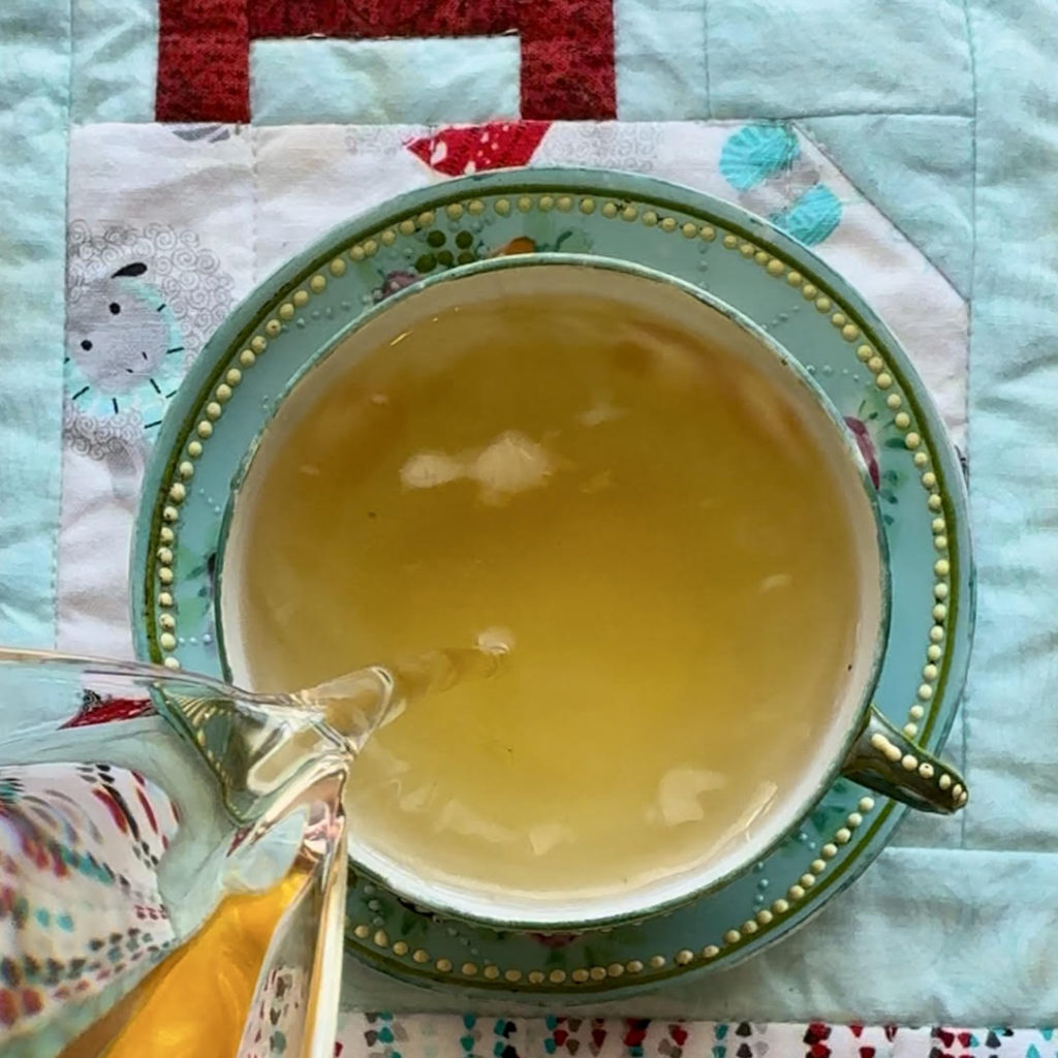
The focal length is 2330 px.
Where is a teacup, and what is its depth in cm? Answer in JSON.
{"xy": [515, 481], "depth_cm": 42.0}
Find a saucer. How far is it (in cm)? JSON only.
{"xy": [704, 265], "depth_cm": 42.2}
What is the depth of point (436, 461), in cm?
41.9
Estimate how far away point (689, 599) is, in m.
0.419
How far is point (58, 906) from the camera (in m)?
0.376
